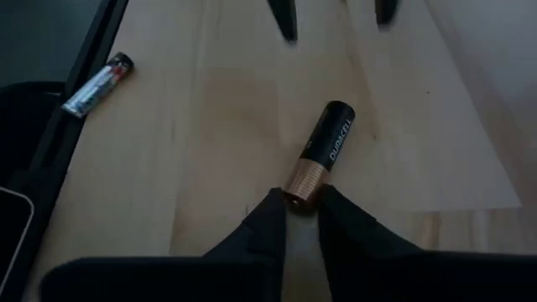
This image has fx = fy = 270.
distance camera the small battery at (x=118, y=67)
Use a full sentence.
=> From the lens, the small battery at (x=118, y=67) is about 14.5 centimetres away.
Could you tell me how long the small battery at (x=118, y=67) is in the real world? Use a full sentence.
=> The longest visible dimension of the small battery at (x=118, y=67) is 4.2 centimetres.
